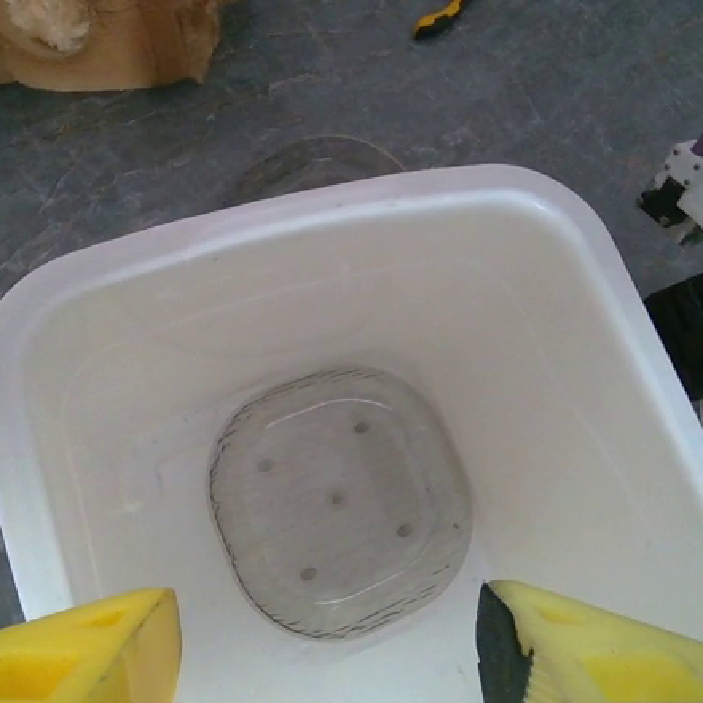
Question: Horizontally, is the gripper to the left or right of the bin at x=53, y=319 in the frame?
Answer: right

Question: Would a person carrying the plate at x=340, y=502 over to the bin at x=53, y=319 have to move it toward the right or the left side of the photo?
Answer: left

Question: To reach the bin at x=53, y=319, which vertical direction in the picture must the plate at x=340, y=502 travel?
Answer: up

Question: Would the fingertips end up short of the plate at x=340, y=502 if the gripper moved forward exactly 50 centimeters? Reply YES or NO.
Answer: NO.

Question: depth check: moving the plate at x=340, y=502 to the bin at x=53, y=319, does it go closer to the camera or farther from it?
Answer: closer

